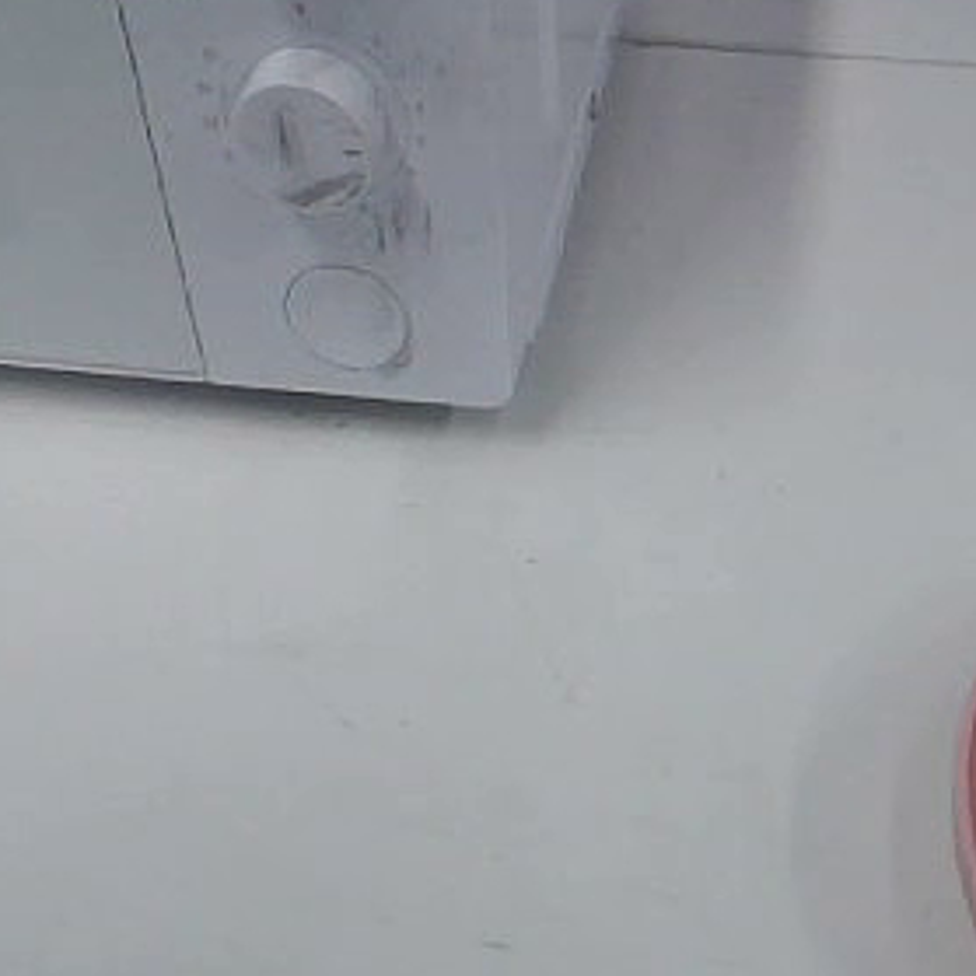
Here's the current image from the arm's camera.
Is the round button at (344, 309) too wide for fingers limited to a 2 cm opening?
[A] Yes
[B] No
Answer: [A]
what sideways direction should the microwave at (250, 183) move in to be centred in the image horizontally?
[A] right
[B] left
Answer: [A]
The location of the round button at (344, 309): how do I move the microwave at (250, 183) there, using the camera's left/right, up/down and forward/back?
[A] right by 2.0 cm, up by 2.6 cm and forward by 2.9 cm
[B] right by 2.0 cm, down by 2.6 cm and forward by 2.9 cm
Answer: [B]
